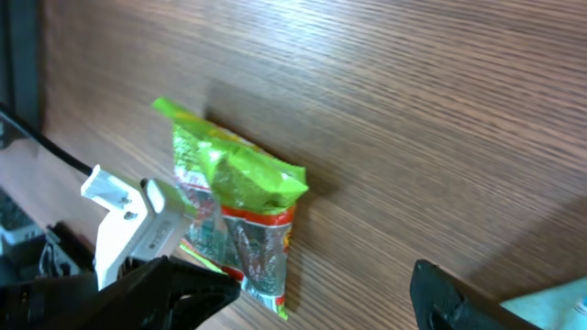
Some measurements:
| finger alignment to the barcode seen at (266,299) | left 20 mm, down 131 mm |
| fingertips → the packet seen at (243,188) | 132 mm |
| forward gap from the gripper tips along the approach axis to the barcode seen at (266,299) | 104 mm |
